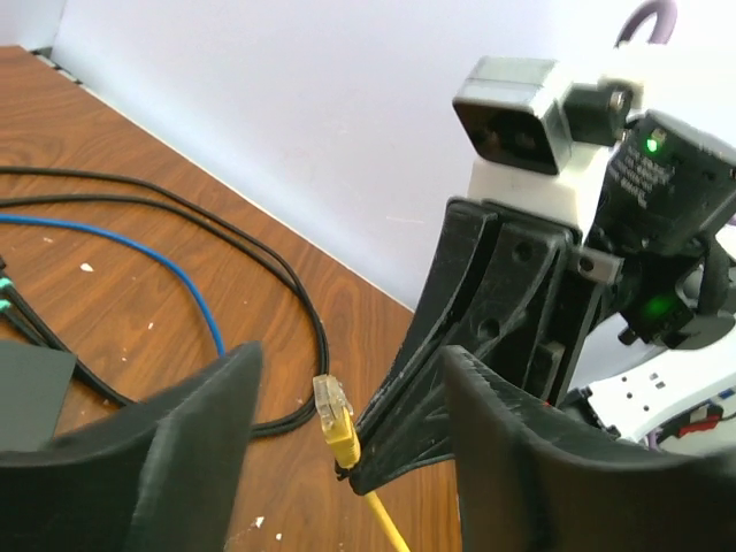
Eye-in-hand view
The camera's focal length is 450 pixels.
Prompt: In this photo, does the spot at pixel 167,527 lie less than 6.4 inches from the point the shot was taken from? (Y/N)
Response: Y

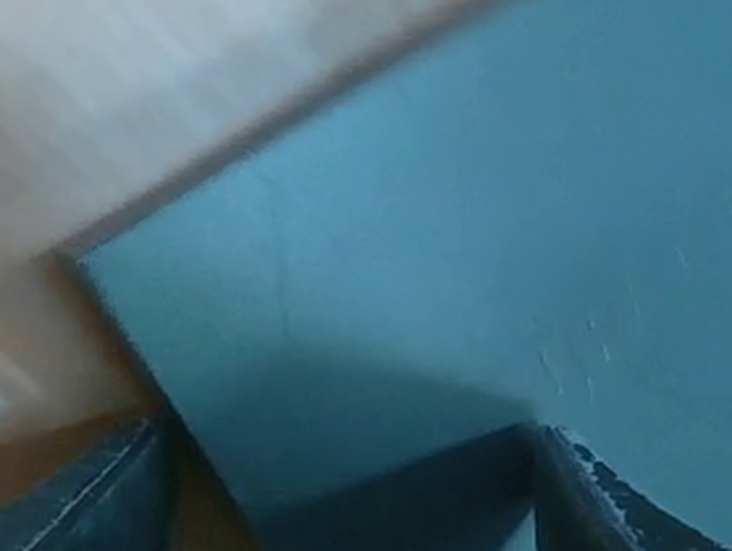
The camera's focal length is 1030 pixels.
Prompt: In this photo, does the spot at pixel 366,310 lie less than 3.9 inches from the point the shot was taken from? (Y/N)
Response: N

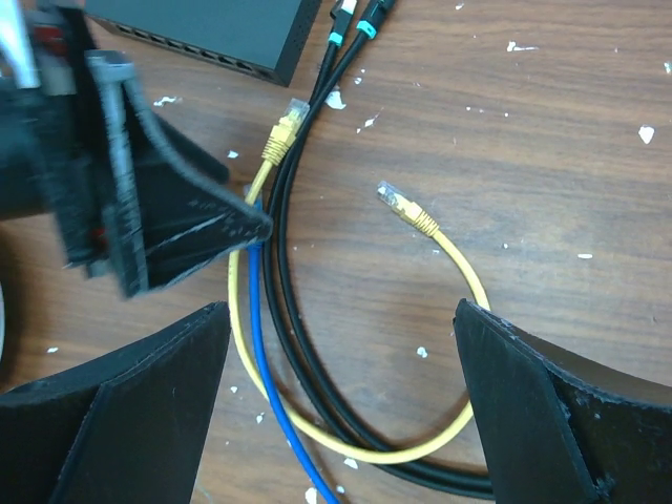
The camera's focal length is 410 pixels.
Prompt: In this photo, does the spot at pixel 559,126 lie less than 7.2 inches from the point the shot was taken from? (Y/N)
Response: N

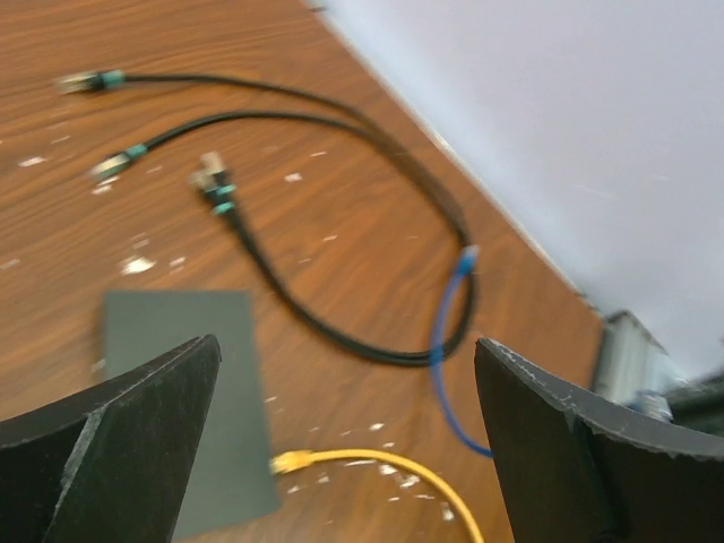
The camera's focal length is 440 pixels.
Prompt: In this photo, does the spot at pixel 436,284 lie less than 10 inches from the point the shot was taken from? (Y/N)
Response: N

